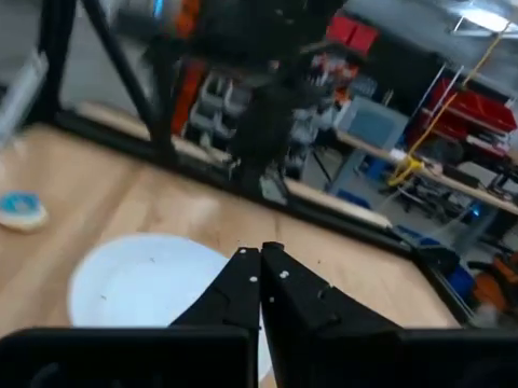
**How far are the fingers' ends from the white plate located at (144, 275)?
A. 0.25 metres
B. 0.46 metres**
A.

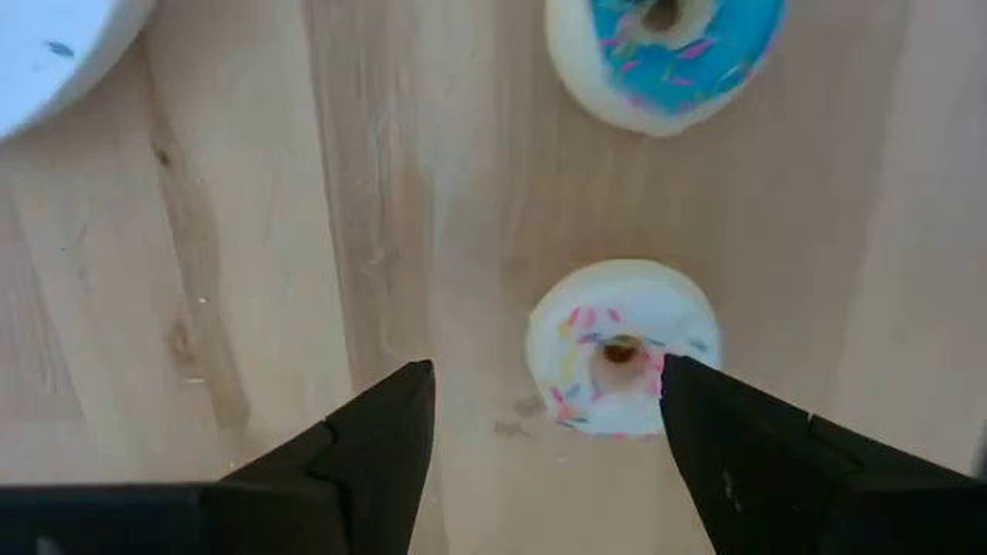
**How far are the fingers' ends from the white plate located at (53, 68)?
A. 0.21 metres
B. 0.14 metres**
B.

